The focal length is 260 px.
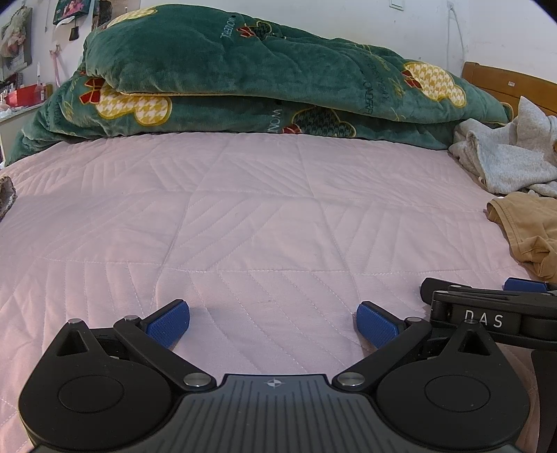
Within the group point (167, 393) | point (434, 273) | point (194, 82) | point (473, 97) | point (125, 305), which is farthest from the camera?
point (473, 97)

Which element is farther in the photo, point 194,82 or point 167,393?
point 194,82

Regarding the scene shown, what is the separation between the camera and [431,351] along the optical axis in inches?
3.13

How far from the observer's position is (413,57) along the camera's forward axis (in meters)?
0.953

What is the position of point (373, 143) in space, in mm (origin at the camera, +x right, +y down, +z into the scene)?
(233, -232, 565)

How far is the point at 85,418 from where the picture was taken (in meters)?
0.036

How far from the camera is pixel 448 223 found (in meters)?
0.260

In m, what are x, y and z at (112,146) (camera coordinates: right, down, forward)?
(-0.346, -0.199, 0.449)

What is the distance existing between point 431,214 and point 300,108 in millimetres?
395

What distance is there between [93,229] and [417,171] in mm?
511

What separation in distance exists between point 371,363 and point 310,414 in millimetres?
28

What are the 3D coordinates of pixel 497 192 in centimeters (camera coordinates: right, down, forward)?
(47.6, -10.4, 40.3)

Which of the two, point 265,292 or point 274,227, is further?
point 274,227

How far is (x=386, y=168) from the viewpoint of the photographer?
41.1 centimetres

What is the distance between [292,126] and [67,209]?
19.01 inches

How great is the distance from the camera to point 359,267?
18.7 cm

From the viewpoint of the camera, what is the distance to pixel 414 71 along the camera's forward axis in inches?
22.92

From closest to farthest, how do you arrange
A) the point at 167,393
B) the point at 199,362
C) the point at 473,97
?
the point at 167,393 < the point at 199,362 < the point at 473,97

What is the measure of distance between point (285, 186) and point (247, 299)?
183 millimetres

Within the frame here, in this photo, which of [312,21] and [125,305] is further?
[312,21]

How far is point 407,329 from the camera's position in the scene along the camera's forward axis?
86 millimetres

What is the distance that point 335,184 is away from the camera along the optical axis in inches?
12.77

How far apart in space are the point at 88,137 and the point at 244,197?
55.3 centimetres
